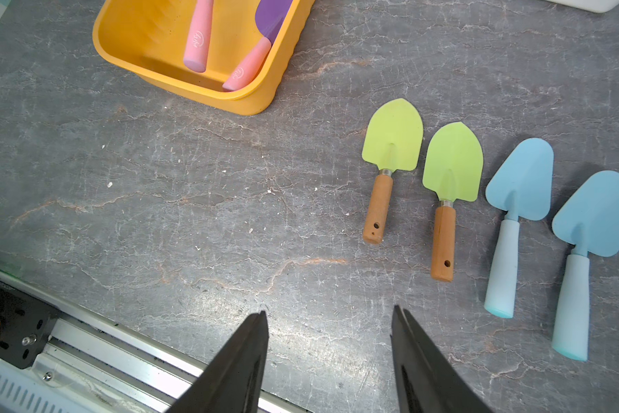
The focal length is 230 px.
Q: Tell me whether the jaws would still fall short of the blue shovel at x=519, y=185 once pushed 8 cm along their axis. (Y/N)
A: Y
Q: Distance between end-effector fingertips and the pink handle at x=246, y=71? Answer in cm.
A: 32.6 cm
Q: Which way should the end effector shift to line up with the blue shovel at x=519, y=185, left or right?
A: right
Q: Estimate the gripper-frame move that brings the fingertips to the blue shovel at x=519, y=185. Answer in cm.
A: right 23.7 cm, down 2.4 cm, forward 20.2 cm
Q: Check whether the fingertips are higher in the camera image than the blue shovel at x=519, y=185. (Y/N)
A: N
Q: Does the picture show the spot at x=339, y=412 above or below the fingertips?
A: below
